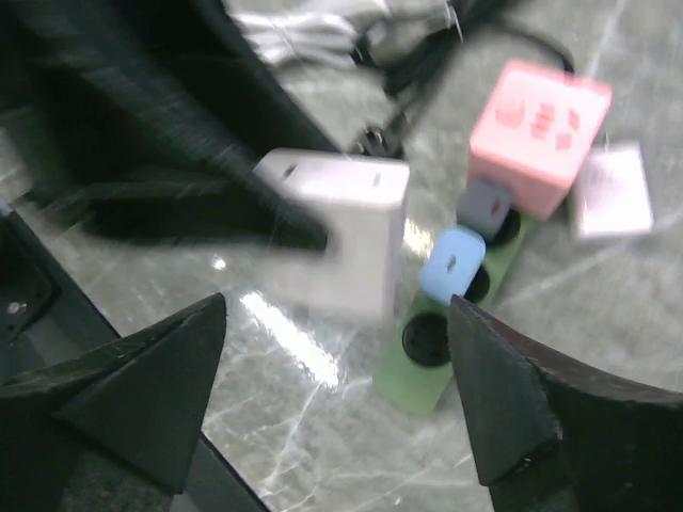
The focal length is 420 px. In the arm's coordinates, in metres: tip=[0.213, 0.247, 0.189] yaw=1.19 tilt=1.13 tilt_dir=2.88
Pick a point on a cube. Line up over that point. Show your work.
Cube: pixel (544, 114)
Going straight down, the gripper lands at: (344, 309)
Offset right in the picture ≈ 0.094 m
Offset up in the picture ≈ 0.111 m
Picture right, in the arm's axes = (cos(yaw), sin(yaw)) = (cos(1.19), sin(1.19)) = (0.372, 0.928)
Picture up, in the arm's axes = (-sin(yaw), cos(yaw)) = (-0.928, 0.372)
Move = offset right * picture right + offset up * picture up = 0.094 * (0.372, 0.928) + 0.111 * (-0.928, 0.372) = (-0.068, 0.129) m
Goal = tip + move = (0.213, 0.247) + (-0.068, 0.129) = (0.145, 0.376) m
Length of the move = sqrt((-0.068)^2 + 0.129^2) = 0.146 m
Lined up before the move (within 0.02 m)? 0.146 >= 0.02, so no
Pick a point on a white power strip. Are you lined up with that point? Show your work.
White power strip: pixel (356, 196)
Going straight down, the gripper lands at: (344, 309)
Offset right in the picture ≈ 0.013 m
Offset up in the picture ≈ 0.031 m
Picture right, in the arm's axes = (cos(yaw), sin(yaw)) = (cos(1.19), sin(1.19)) = (0.372, 0.928)
Picture up, in the arm's axes = (-sin(yaw), cos(yaw)) = (-0.928, 0.372)
Move = offset right * picture right + offset up * picture up = 0.013 * (0.372, 0.928) + 0.031 * (-0.928, 0.372) = (-0.024, 0.024) m
Goal = tip + move = (0.213, 0.247) + (-0.024, 0.024) = (0.189, 0.271) m
Length of the move = sqrt((-0.024)^2 + 0.024^2) = 0.034 m
Lined up (within 0.02 m)? 0.034 >= 0.02, so no
